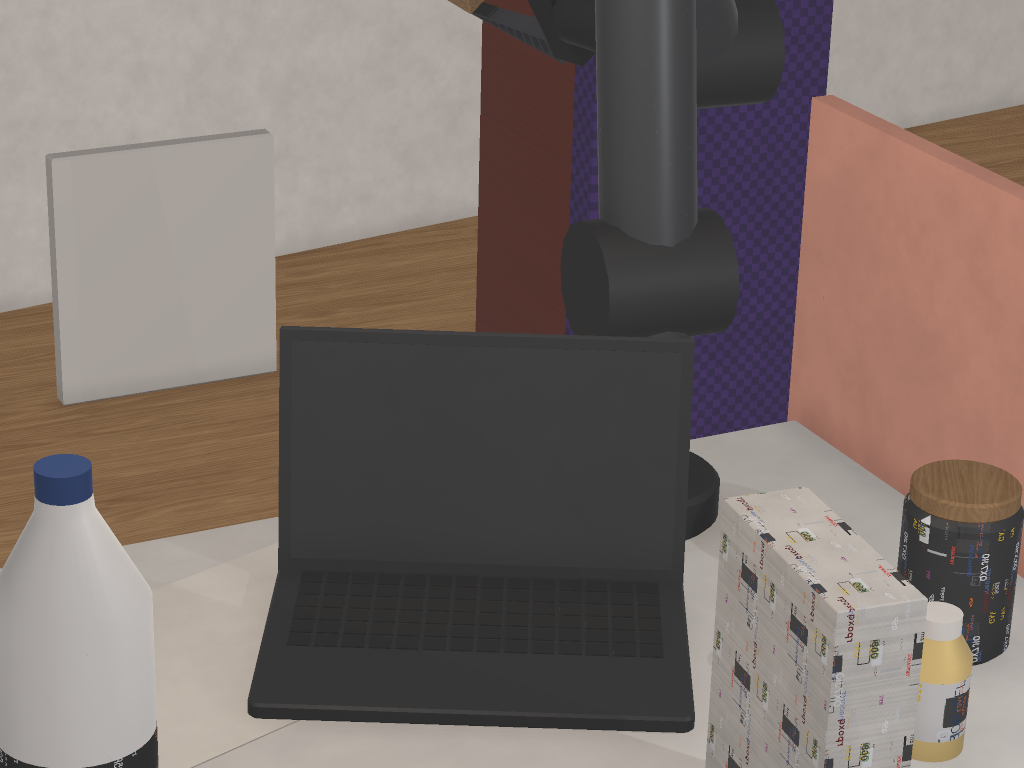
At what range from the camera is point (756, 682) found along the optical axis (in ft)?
4.839

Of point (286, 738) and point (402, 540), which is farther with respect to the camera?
point (402, 540)

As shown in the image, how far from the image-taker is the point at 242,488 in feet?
13.168

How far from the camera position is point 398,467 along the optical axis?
1.806 metres

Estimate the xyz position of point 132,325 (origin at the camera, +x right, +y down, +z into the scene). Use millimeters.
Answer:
(-662, -102, 4299)

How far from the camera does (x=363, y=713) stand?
1646 millimetres

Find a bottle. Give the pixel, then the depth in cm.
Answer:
[942,686], 160.3 cm

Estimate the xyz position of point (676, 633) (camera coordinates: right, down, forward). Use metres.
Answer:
(0.117, 0.177, 1.751)

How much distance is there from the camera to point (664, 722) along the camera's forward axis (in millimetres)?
1644

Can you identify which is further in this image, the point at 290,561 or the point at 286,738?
the point at 290,561

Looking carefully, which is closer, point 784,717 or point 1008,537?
point 784,717

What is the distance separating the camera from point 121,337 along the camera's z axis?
4.298 metres

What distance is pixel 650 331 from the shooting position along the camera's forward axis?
6.085ft

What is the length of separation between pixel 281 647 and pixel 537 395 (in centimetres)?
26.1

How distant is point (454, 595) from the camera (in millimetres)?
1795

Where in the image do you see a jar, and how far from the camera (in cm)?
(965,546), 170.0 cm

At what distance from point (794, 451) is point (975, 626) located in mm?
378

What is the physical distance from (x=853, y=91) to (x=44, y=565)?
472.7 centimetres

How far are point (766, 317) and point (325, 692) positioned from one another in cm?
210.2
